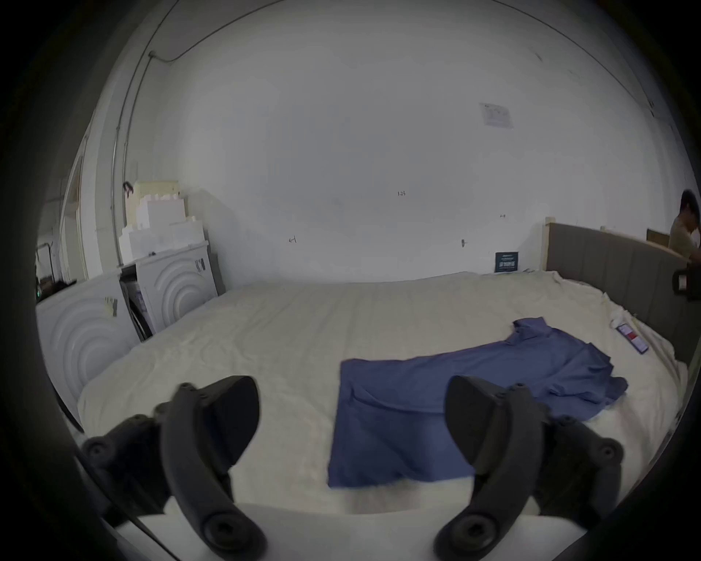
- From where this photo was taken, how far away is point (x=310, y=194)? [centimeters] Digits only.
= 108.1
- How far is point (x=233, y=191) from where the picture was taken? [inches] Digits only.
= 44.5
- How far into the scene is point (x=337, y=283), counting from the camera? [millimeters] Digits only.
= 1106
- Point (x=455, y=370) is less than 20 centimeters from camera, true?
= no
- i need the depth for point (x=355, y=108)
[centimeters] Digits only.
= 89.0
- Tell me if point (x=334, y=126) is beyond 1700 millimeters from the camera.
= no
